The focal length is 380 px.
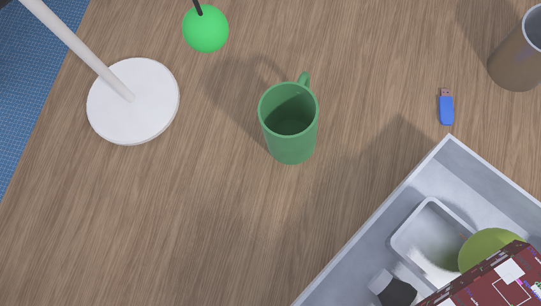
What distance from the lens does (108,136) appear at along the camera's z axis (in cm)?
54.6

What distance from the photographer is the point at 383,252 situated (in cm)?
47.9

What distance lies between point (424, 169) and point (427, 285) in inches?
5.75

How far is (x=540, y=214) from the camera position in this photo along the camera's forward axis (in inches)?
16.58

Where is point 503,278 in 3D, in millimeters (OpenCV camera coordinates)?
(177, 96, 290)

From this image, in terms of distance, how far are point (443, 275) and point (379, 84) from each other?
0.268 m

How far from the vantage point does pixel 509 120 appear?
517 millimetres

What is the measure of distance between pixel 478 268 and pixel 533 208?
0.452 ft

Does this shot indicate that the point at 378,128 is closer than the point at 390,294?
No

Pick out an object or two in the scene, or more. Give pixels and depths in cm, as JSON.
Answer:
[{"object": "mug", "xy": [289, 118], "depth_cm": 53.7}, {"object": "ball", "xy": [205, 29], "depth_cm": 29.2}, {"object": "plug", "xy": [446, 108], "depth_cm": 52.2}]

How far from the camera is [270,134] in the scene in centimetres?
42.4

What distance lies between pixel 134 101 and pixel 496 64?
0.509 m

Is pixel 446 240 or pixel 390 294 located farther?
pixel 446 240

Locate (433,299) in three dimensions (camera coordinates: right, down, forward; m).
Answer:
(0.146, 0.131, 0.340)

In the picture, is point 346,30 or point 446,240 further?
point 346,30

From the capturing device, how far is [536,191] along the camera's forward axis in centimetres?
48.7

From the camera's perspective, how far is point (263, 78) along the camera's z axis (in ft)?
1.861

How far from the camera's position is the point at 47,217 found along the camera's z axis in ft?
1.751
